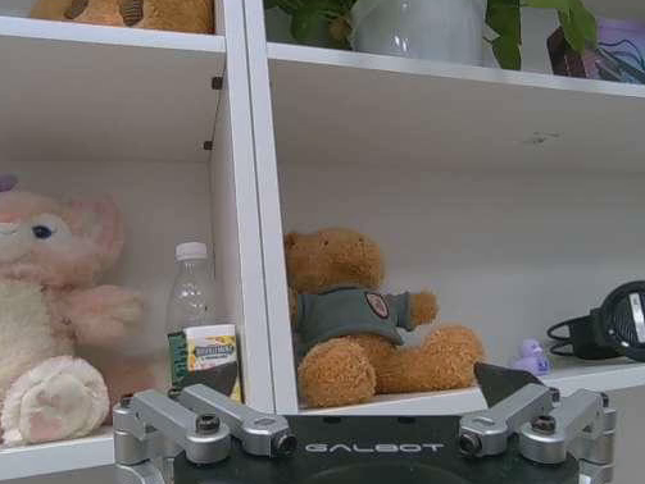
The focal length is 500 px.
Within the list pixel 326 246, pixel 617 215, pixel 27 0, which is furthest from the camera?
pixel 617 215

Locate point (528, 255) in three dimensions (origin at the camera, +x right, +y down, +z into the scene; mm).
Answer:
(332, 22, 803)

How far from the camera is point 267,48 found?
492 millimetres

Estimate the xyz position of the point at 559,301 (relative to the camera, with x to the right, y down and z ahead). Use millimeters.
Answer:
(382, 96, 798)

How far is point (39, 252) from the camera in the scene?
0.492 metres

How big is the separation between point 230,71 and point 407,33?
23.4 cm

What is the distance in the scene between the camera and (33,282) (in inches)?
19.15

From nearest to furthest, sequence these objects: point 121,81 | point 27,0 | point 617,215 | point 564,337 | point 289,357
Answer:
1. point 289,357
2. point 121,81
3. point 27,0
4. point 564,337
5. point 617,215

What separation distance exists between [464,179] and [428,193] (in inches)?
2.88

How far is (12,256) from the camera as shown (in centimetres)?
47.7

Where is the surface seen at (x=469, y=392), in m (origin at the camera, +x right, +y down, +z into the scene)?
(0.135, 0.138, 0.454)

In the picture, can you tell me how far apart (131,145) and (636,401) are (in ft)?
2.762

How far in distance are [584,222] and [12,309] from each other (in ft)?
2.745

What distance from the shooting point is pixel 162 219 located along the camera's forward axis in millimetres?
649

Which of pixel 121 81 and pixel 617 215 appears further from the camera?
pixel 617 215

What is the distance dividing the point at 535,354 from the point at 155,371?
1.405 feet

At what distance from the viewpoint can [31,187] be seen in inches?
24.17

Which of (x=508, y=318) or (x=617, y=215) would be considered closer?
(x=508, y=318)

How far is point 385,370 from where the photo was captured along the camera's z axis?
536 millimetres

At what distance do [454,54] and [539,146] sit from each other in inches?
9.61

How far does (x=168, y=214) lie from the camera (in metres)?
0.653

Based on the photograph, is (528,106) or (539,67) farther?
(539,67)

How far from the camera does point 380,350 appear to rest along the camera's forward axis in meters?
0.547
